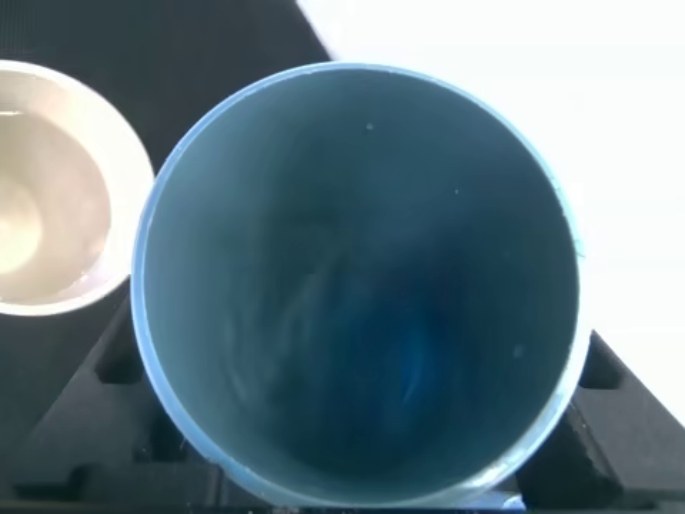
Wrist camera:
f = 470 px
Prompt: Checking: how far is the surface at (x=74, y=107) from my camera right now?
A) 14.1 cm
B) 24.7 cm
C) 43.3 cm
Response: A)

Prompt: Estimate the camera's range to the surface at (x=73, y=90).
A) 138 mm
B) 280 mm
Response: A)

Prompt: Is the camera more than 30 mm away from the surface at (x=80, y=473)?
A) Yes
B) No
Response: A)

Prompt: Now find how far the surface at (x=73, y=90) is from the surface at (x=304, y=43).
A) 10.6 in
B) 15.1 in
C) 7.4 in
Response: A)

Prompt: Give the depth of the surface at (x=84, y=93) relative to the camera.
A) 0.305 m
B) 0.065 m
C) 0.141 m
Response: C)

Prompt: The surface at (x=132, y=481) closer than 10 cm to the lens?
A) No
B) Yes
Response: B)

